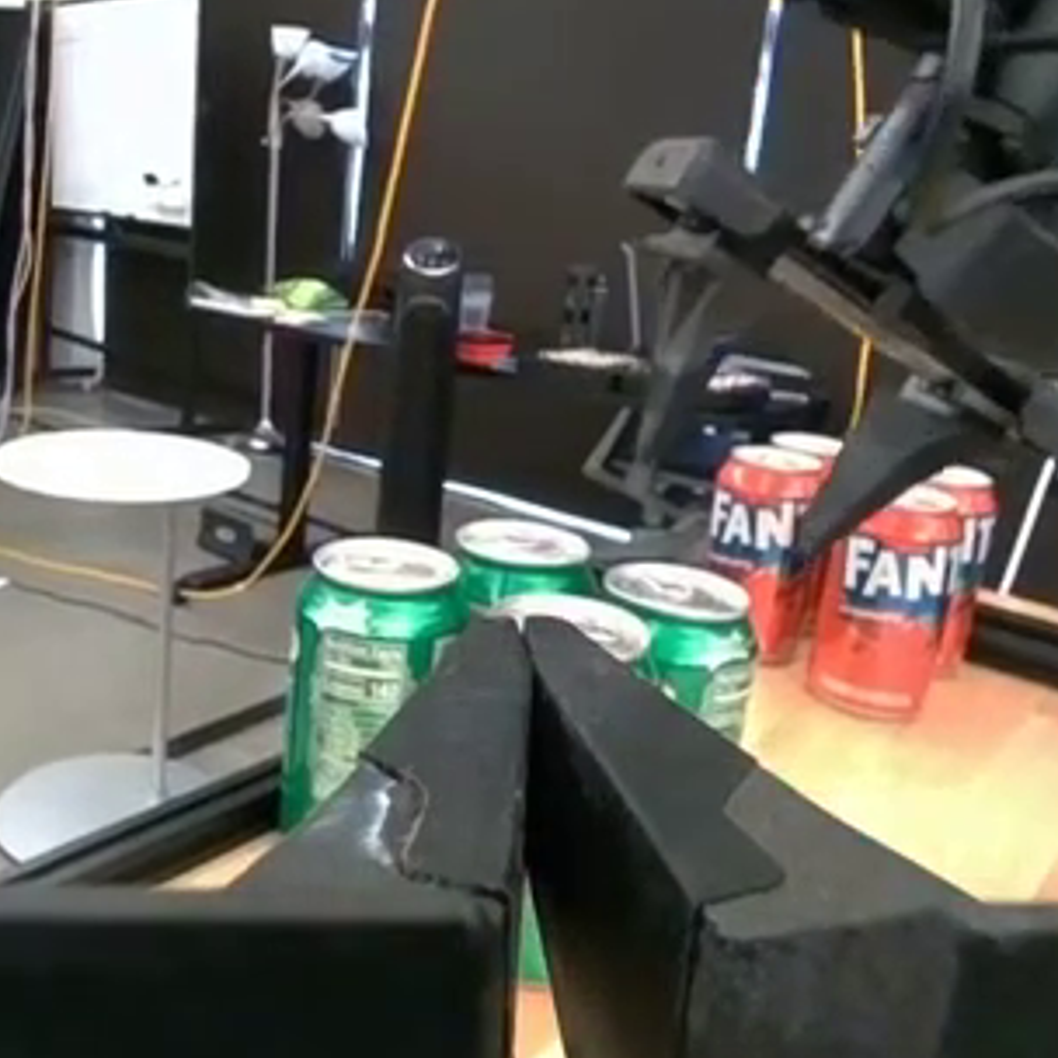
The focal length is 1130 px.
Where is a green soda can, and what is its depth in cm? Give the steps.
Position in the image: (520, 555)
Opposite edges: (463, 567), (591, 550)
Apparent size = sqrt((591 - 463)^2 + (567 - 550)^2) = 129 px
Real size: about 5.2 cm
Depth = focal length * real size / apparent size = 1130 * 5.2 / 129 = 45.6 cm
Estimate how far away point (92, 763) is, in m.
2.17
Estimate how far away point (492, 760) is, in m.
0.07
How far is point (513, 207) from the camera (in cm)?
346.3
